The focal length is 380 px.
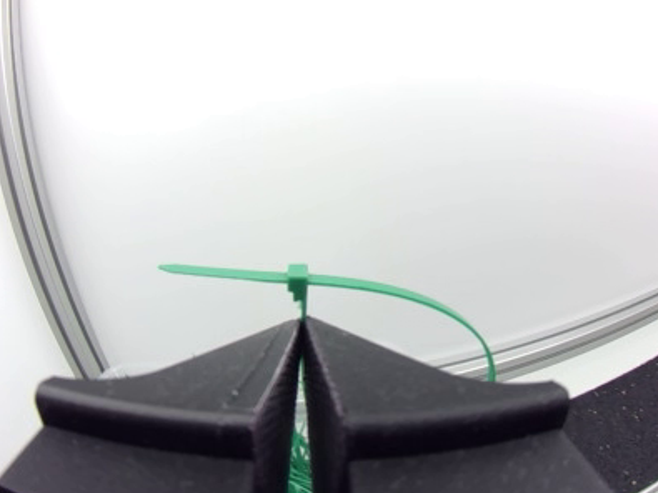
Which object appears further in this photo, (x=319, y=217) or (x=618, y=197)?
(x=618, y=197)

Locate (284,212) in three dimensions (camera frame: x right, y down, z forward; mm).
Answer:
(-49, -37, 406)

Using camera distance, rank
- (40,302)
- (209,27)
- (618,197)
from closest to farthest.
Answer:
(209,27) → (40,302) → (618,197)

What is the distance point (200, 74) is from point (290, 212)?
6.97 inches

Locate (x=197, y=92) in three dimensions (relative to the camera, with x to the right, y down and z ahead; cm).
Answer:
(-13.4, -15.8, 34.9)

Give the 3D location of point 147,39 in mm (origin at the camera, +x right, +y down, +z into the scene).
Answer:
(-188, -217, 320)

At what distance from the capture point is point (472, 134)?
0.391 meters

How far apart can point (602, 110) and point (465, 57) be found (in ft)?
0.740

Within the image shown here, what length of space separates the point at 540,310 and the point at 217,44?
543 millimetres

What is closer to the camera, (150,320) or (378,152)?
(378,152)

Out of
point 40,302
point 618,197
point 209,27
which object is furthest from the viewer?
point 618,197

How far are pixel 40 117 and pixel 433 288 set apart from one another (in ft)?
1.725

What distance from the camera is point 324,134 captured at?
379 mm

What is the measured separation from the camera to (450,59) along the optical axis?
14.08 inches

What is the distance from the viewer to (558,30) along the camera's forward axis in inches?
13.70

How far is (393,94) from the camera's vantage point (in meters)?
0.368

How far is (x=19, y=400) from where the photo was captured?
11.33 inches

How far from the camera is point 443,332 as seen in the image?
1.586ft

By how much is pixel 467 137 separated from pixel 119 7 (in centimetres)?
41.3

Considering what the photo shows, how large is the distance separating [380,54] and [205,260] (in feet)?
0.980

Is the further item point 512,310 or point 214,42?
point 512,310

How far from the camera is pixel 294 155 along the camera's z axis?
38.4 cm

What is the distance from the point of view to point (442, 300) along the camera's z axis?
18.29 inches
